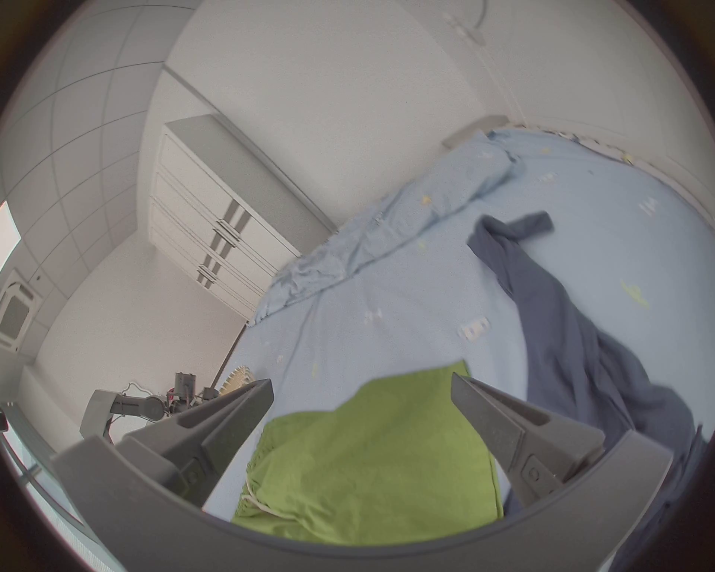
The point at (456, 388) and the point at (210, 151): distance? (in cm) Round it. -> 177 cm.
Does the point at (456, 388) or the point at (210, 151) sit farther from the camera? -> The point at (210, 151).
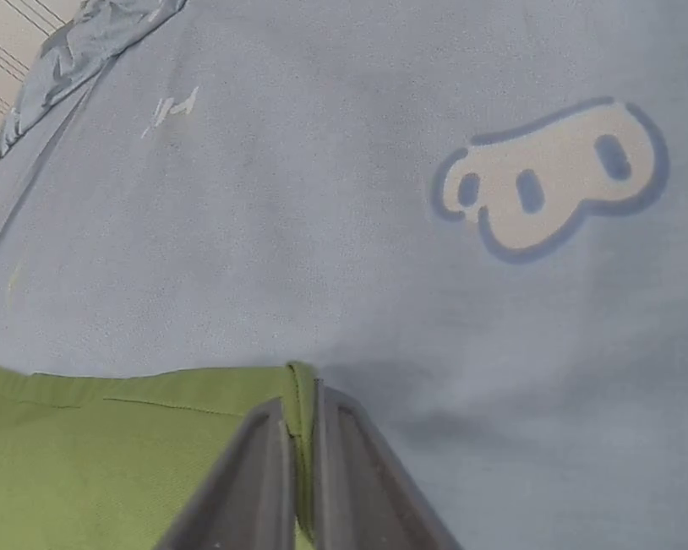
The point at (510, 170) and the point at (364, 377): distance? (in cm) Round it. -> 6 cm.
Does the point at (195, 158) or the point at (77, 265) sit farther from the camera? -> The point at (77, 265).
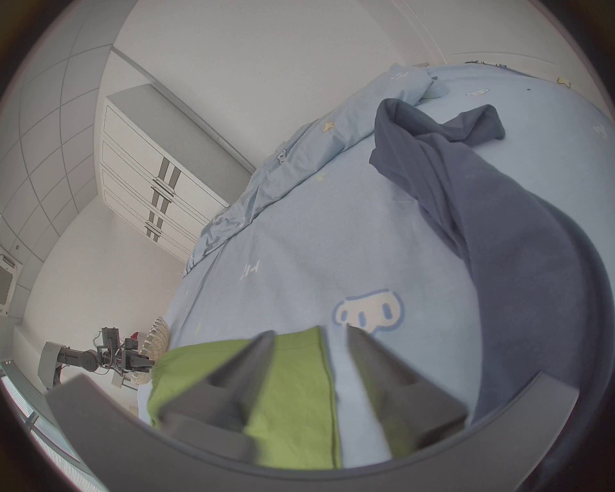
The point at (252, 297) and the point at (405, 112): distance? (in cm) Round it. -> 28 cm.
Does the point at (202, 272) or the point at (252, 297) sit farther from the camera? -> The point at (202, 272).
